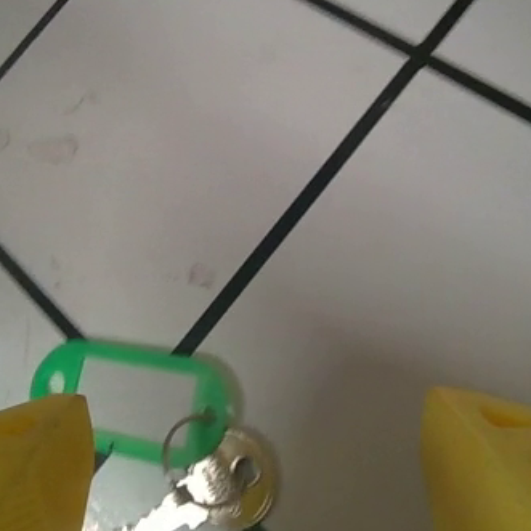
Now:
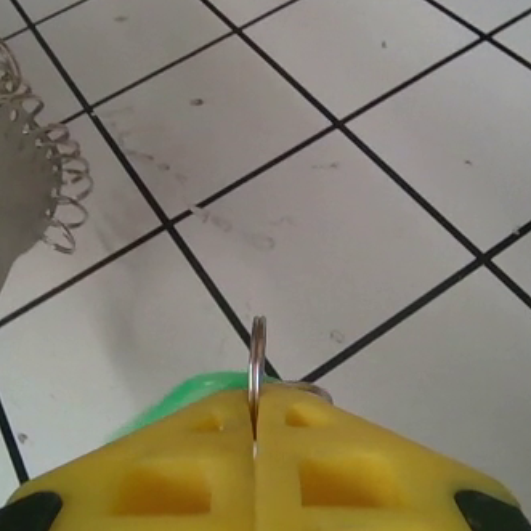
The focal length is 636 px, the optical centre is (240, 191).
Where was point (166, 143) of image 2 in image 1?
out of view
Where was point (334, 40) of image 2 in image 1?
out of view
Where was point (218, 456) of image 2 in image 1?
on the gripper
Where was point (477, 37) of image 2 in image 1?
out of view
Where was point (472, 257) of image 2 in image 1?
[401, 59]
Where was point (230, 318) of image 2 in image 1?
[32, 295]
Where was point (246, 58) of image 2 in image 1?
out of view
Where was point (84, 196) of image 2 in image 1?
out of view
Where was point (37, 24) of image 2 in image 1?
out of view
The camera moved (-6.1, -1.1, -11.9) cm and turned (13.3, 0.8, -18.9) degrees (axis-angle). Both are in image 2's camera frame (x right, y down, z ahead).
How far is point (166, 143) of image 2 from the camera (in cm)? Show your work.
Same point in image 1: out of view, so can't triangulate
Estimated depth ≈ 33.2 cm
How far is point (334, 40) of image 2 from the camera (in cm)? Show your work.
Same point in image 1: out of view, so can't triangulate
Estimated depth ≈ 36.1 cm
